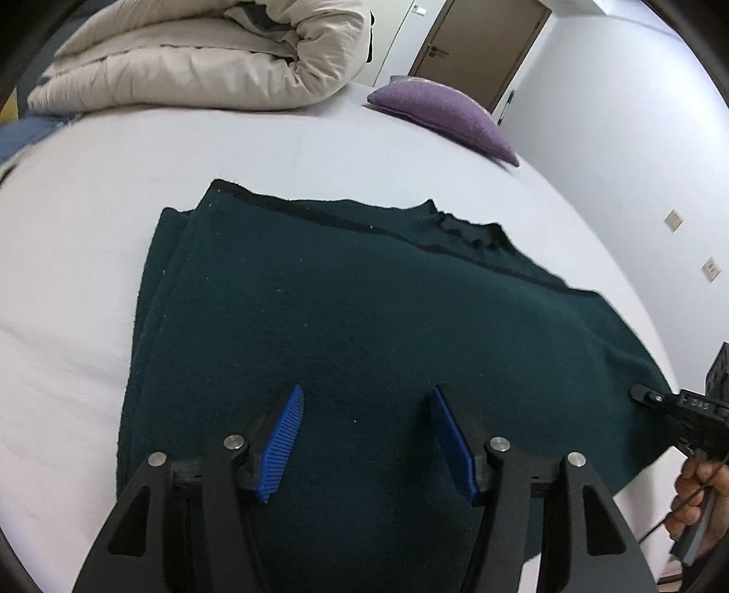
From the viewpoint of this photo, the spot at pixel 253,431 is 8.1 centimeters away.
The distance of the spot at pixel 150,413 from the spot at pixel 282,387 is about 6.4 centimeters.
In this image, the depth of the spot at pixel 581,278 is roughly 37.1 centimeters.
The camera sees the spot at pixel 207,273 at a depth of 13.2 centimeters.
